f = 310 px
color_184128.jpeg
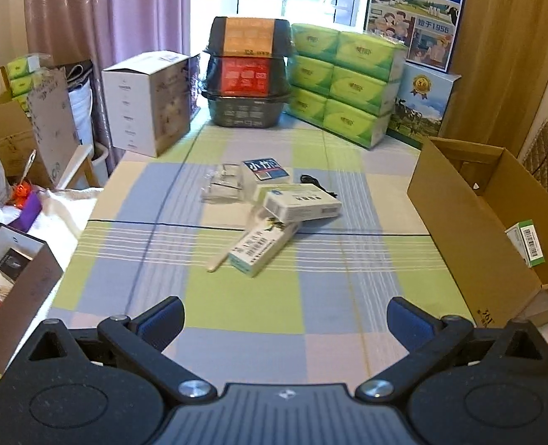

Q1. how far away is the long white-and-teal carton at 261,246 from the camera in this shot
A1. ~41.4 cm

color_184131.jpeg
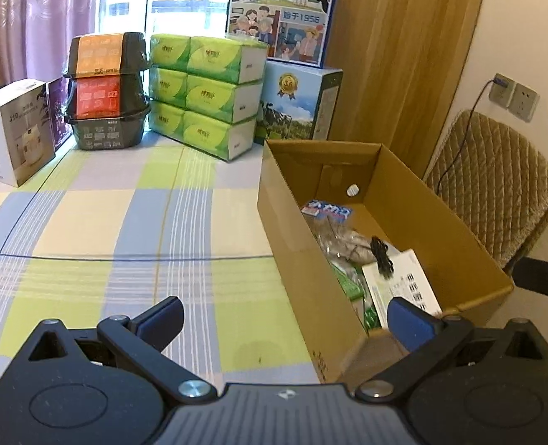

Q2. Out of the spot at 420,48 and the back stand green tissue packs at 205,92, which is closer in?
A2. The back stand green tissue packs at 205,92

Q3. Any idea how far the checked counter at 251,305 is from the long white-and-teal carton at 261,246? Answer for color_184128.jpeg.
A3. ~8.1 cm

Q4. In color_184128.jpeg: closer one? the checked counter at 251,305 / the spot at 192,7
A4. The checked counter at 251,305

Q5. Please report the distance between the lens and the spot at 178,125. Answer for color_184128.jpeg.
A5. ~63.2 cm

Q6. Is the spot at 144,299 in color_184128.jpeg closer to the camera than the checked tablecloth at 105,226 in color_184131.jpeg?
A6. Yes

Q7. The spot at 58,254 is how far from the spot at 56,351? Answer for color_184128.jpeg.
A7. ~85.3 cm

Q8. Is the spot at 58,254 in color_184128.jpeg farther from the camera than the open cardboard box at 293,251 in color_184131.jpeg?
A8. Yes

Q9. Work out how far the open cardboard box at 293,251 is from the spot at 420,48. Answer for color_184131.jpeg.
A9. ~76.2 cm

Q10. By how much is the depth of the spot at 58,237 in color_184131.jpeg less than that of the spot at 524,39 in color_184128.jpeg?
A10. 19.0 cm

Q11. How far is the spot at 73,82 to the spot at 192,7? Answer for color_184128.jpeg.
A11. ~67.3 cm

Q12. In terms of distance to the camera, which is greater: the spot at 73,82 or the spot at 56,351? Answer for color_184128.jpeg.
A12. The spot at 73,82

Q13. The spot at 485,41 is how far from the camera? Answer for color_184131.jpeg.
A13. ~67.1 cm

